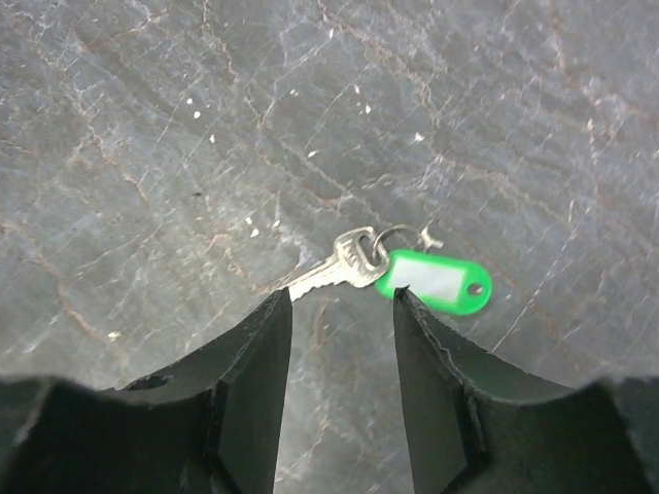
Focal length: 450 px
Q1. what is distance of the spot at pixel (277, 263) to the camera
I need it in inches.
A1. 7.6 inches

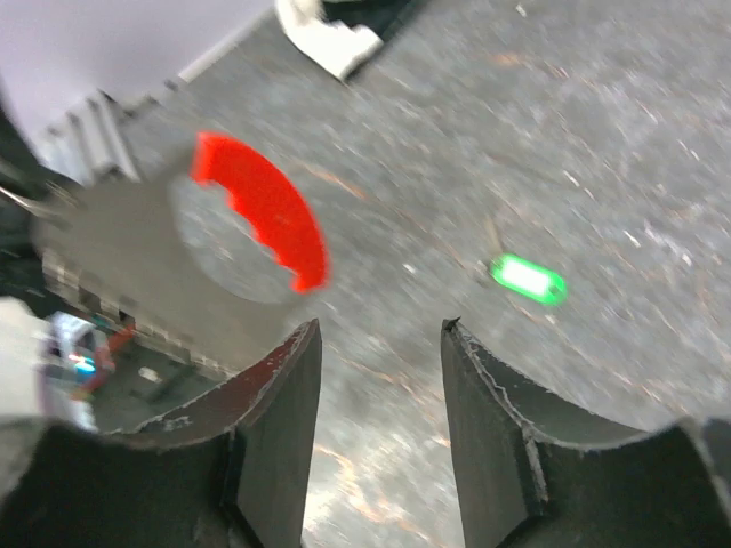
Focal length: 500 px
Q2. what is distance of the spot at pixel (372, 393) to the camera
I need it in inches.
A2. 13.1 inches

